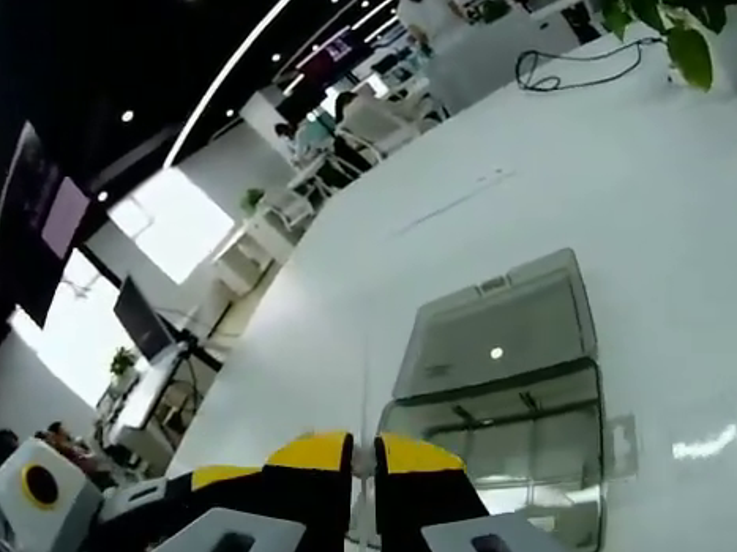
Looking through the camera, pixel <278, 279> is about 97 cm away.
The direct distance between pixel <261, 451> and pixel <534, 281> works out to 39 cm.
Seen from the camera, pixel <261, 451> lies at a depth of 39 cm.
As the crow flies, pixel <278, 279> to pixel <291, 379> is 53 cm.
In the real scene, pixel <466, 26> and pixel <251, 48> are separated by 392 cm, point to point.
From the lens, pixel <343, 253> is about 72 cm away.
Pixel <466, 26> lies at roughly 169 cm from the camera.
